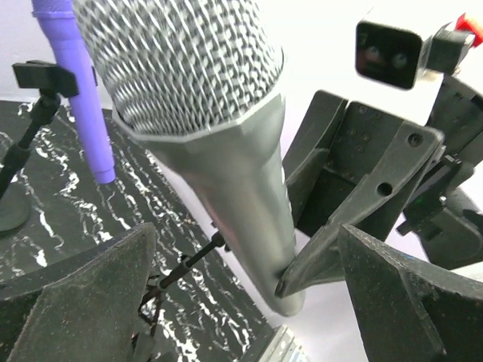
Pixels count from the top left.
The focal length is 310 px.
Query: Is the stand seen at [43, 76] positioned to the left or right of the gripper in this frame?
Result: My answer: left.
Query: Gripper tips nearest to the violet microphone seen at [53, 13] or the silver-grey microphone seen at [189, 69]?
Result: The silver-grey microphone is nearest.
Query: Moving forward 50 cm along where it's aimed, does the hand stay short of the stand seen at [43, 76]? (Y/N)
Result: N
